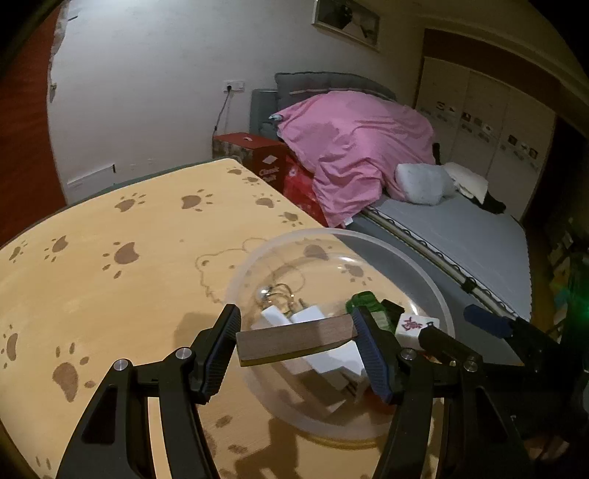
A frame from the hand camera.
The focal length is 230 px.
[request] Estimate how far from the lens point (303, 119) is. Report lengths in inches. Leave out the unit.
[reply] 52.7
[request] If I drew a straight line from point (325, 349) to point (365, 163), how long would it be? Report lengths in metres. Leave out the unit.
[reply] 1.111
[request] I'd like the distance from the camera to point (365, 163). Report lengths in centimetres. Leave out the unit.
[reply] 104.6
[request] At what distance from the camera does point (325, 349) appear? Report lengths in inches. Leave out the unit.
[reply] 4.2
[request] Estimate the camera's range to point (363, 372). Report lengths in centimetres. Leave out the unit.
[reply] 14.6
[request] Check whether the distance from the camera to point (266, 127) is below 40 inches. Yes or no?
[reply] no
